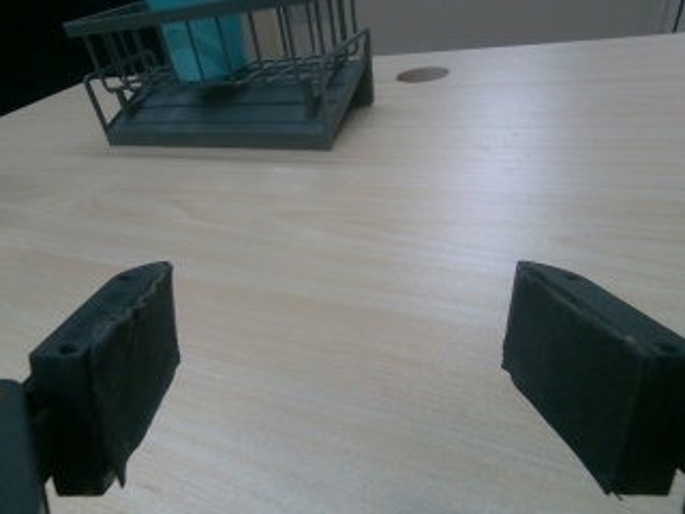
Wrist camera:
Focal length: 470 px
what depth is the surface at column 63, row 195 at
Maybe 0.335 metres.
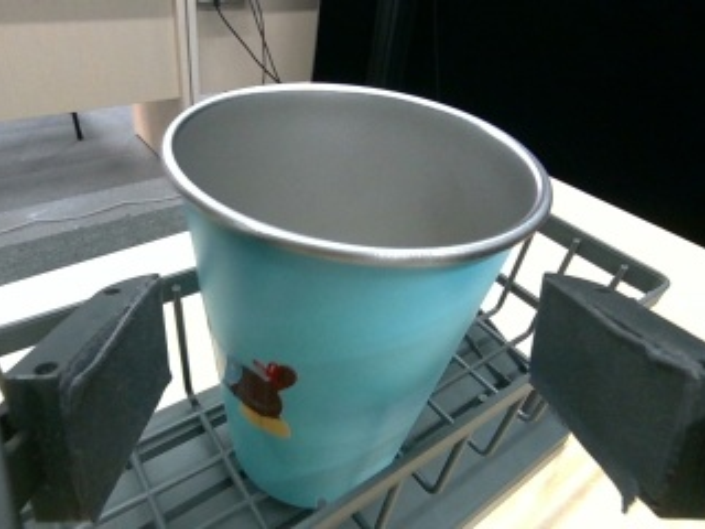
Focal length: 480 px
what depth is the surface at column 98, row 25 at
Maybe 1.192 metres.
